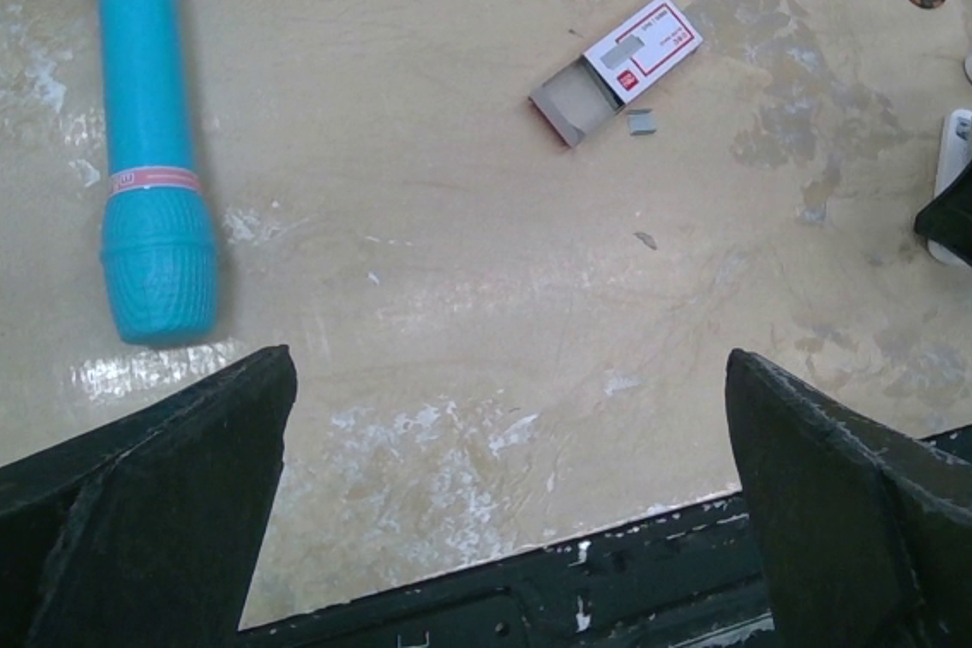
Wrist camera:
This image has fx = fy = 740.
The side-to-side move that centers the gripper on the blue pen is 5.9 in to the left.
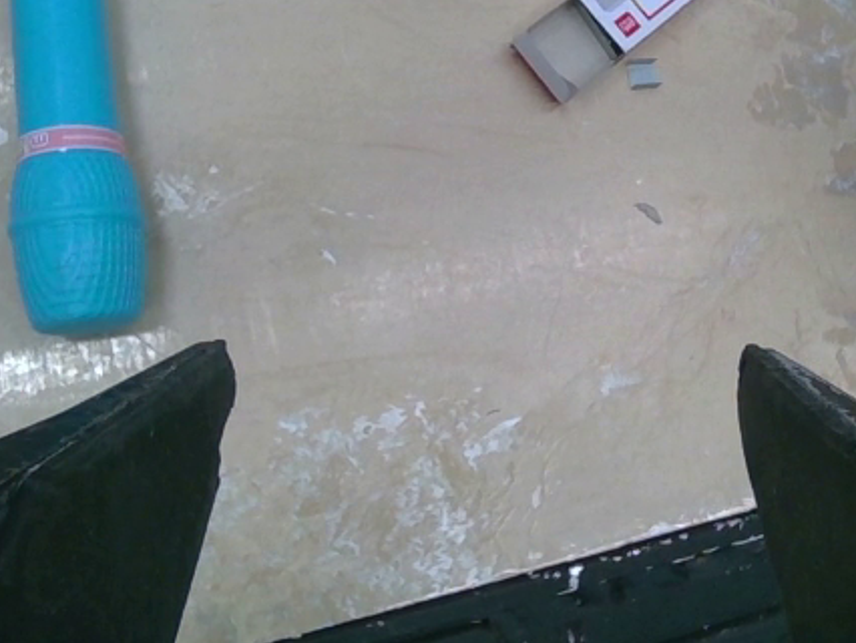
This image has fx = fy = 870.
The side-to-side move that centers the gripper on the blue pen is 5.8 in to the left.
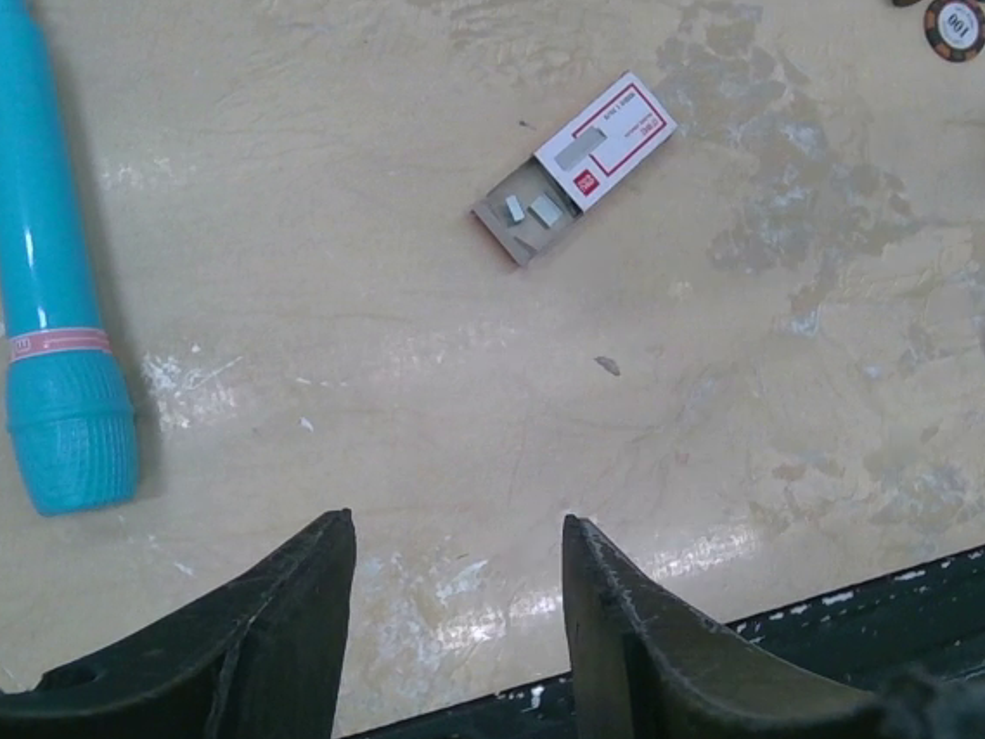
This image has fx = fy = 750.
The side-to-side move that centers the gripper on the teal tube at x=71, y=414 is 6.0 in to the left.
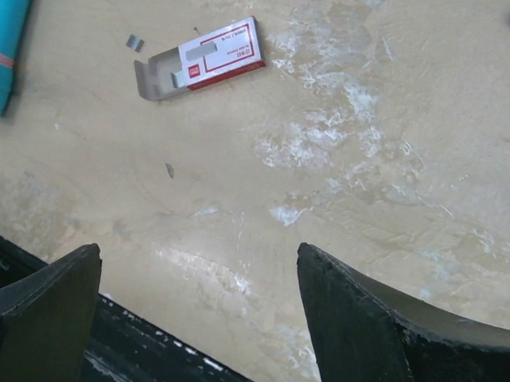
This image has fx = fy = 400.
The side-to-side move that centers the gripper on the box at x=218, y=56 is 0.7 in to the right.
